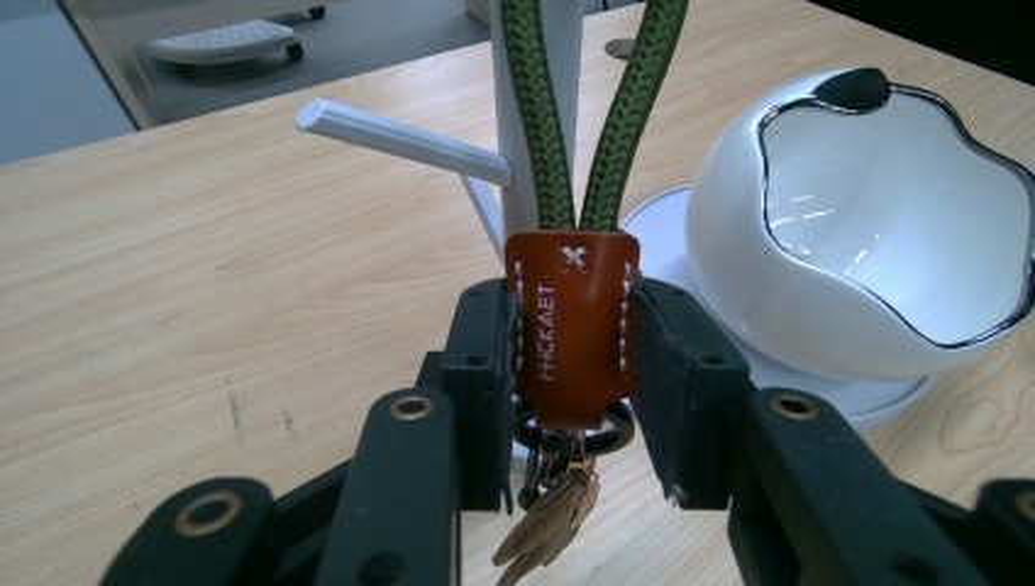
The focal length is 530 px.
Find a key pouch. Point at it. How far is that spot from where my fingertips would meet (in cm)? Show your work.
Where the fingertips would meet: at (562, 328), depth ≈ 11.4 cm
Key pouch: at (572, 269), depth ≈ 9.1 cm
Forward = object depth - fingertip depth = 9.1 - 11.4 = -2.3 cm
Right of the fingertips ≈ 0.0 cm
Down from the fingertips ≈ -1.1 cm
Distance = √(forward² + right² + down²) = √((-2.3)² + 0.0² + (-1.1)²) = 2.5 cm
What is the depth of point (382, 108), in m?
0.425
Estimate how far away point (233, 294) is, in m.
0.292
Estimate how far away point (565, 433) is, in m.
0.096
